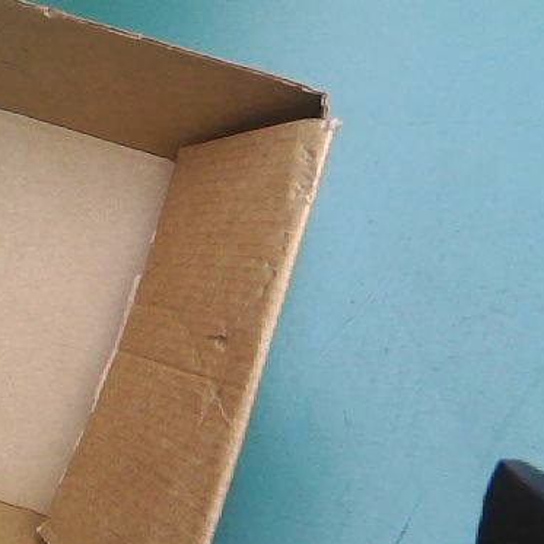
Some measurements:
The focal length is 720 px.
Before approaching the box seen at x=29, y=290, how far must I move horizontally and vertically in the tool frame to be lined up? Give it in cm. left: 8.3 centimetres and down: 3.6 centimetres
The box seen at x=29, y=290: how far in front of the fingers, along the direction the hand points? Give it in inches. approximately 8.6 inches
